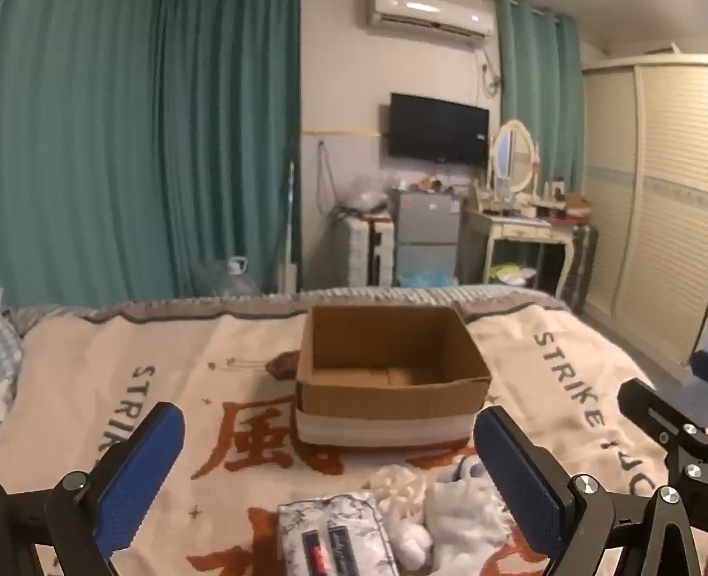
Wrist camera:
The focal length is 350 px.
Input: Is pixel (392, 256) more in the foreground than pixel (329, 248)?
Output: Yes.
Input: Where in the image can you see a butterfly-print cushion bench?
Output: I'd need a view that shows the butterfly-print cushion bench, and this one doesn't.
